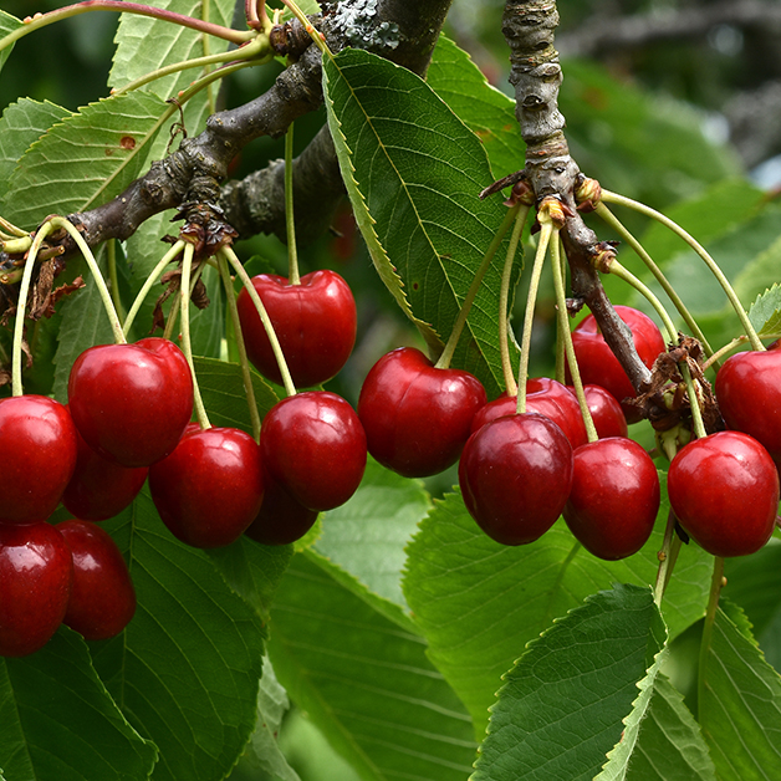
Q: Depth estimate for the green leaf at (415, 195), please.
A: 273 millimetres
